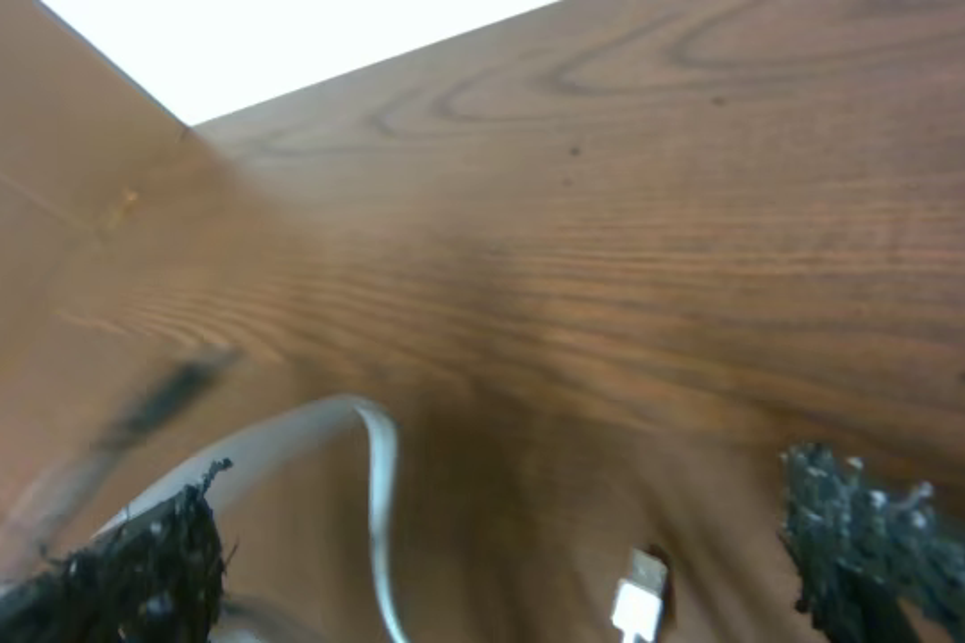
Query: The gripper tips — how far from the white plug seen at column 638, row 599?
Result: approx. 13.6 centimeters
